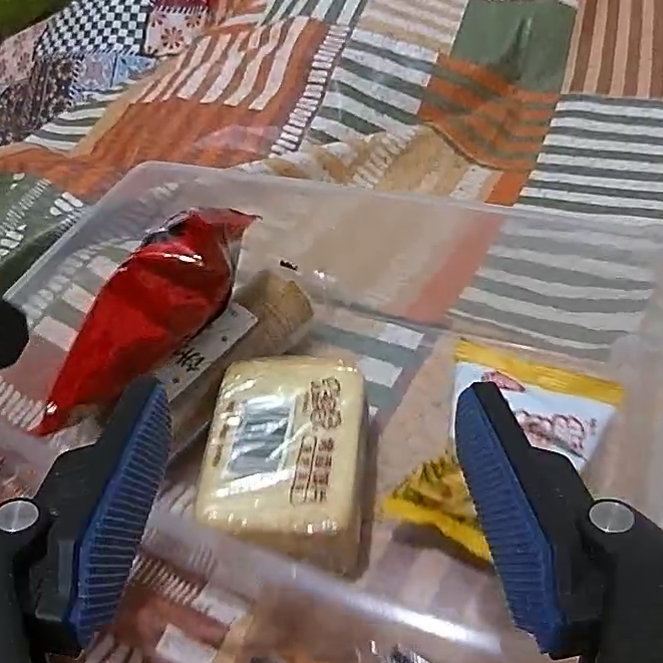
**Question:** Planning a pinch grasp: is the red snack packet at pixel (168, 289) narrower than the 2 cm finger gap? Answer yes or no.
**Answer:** No.

